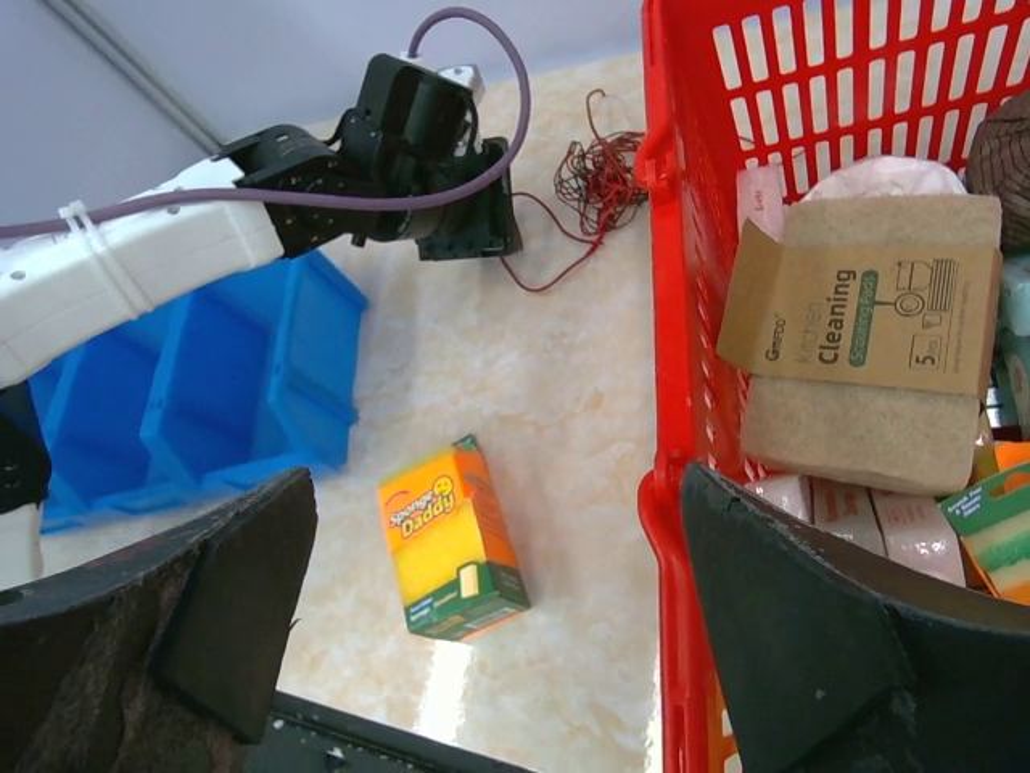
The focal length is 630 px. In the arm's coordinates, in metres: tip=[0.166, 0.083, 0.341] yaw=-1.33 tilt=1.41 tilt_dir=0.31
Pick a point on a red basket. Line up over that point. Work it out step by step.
Red basket: pixel (807, 68)
Going straight down, the gripper lands at: (706, 654)
Error right in the picture ≈ 0.131 m
Error up in the picture ≈ 0.298 m
Picture right, in the arm's axes = (cos(yaw), sin(yaw)) = (cos(-1.33), sin(-1.33)) = (0.238, -0.971)
Picture up, in the arm's axes = (-sin(yaw), cos(yaw)) = (0.971, 0.238)
Move = error right × picture right + error up × picture up = 0.131 × (0.238, -0.971) + 0.298 × (0.971, 0.238) = (0.321, -0.056) m
Target = tip + move = (0.166, 0.083) + (0.321, -0.056) = (0.487, 0.027) m
Distance to move = √(0.321² + (-0.056)²) = 0.326 m
Lined up before moving (within 0.02 m)? 0.326 ≥ 0.02, so no
